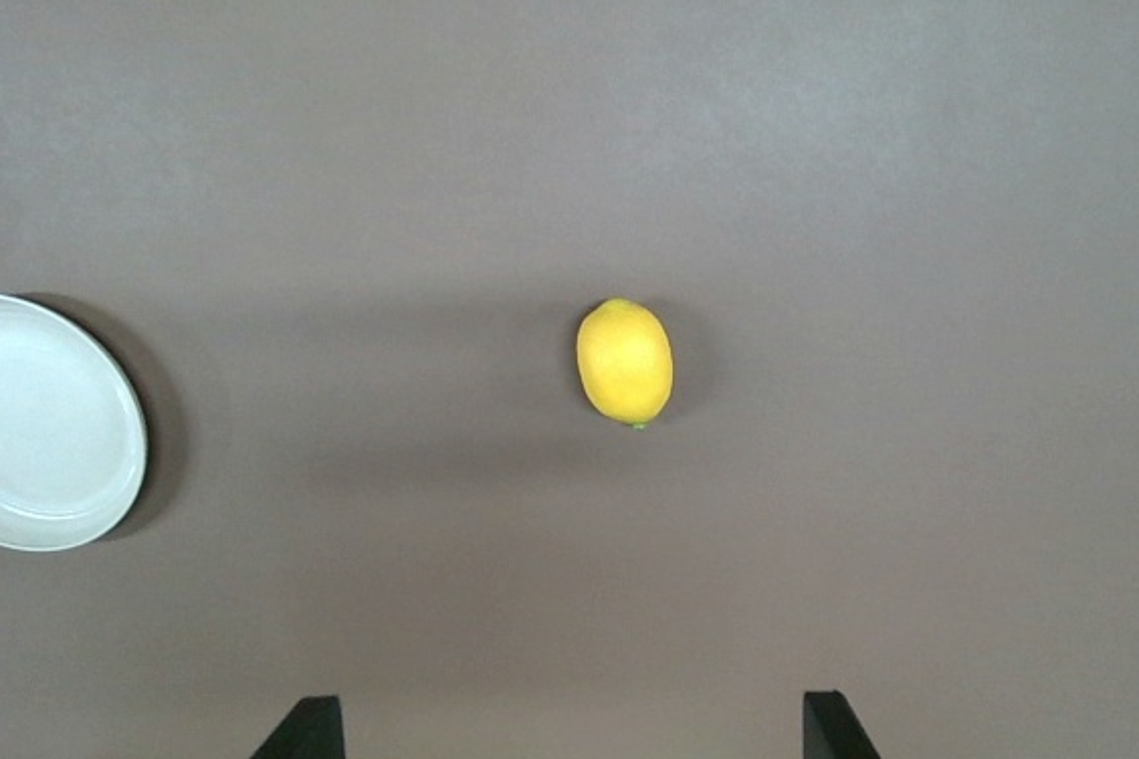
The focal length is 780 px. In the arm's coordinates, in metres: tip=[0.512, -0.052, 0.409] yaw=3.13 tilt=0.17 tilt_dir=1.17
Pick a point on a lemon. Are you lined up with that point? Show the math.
Lemon: pixel (625, 350)
Spot straight below the gripper: (639, 361)
Gap right in the picture: about -0.009 m
Gap up in the picture: about 0.007 m
Picture right, in the arm's axes = (cos(yaw), sin(yaw)) = (cos(3.13), sin(3.13)) = (-1.000, 0.012)
Picture up, in the arm's axes = (-sin(yaw), cos(yaw)) = (-0.012, -1.000)
Move = gap right * picture right + gap up * picture up = -0.009 * (-1.000, 0.012) + 0.007 * (-0.012, -1.000) = (0.009, -0.007) m
Goal = tip + move = (0.512, -0.052) + (0.009, -0.007) = (0.521, -0.059) m
Length of the move = sqrt(0.009^2 + (-0.007)^2) = 0.011 m
Lined up (within 0.02 m)? 0.011 < 0.02, so yes
